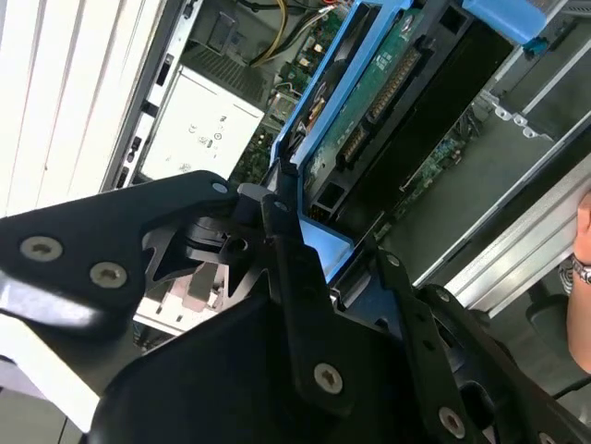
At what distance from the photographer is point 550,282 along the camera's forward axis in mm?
854

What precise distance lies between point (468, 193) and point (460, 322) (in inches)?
13.53

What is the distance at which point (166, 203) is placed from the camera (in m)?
0.093

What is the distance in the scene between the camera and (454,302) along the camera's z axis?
0.387 ft

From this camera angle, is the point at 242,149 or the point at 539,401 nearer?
the point at 539,401

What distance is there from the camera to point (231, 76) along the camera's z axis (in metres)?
0.346

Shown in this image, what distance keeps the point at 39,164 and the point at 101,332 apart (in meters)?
0.576

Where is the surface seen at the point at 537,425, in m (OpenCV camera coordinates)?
(0.054, 0.045, 0.080)

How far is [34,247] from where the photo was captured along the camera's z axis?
65mm

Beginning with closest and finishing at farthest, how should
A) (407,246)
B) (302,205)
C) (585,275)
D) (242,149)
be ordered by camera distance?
(302,205) → (242,149) → (407,246) → (585,275)

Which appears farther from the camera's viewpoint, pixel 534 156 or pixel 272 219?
pixel 534 156

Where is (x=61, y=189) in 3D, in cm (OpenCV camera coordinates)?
(-34.8, -4.7, 54.4)

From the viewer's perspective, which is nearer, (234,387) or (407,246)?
(234,387)

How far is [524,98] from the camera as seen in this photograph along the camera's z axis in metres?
0.317

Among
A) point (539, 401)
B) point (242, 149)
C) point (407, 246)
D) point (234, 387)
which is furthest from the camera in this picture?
point (407, 246)

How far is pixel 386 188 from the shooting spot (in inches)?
5.00

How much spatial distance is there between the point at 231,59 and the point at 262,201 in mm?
334

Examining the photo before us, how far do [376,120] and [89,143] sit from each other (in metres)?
0.502

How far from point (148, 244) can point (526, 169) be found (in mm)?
356

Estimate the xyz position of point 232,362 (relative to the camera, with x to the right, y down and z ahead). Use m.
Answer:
(-0.011, 0.026, 0.067)

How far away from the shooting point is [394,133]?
11.7cm

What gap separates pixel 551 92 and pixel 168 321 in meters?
0.668

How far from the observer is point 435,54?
4.17 inches
